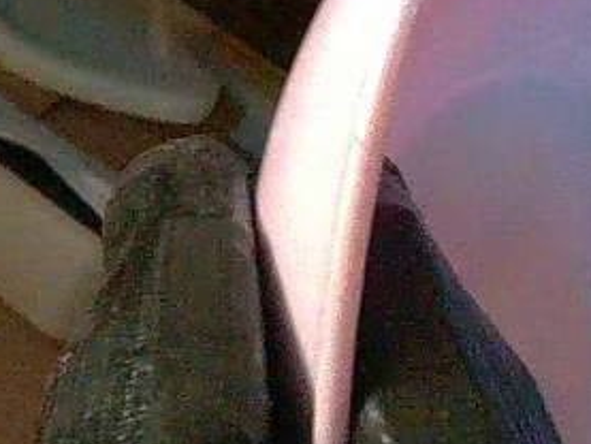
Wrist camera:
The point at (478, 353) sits 66 mm from the camera.
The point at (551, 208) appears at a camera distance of 143 mm.
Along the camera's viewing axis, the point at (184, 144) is 82 mm out.
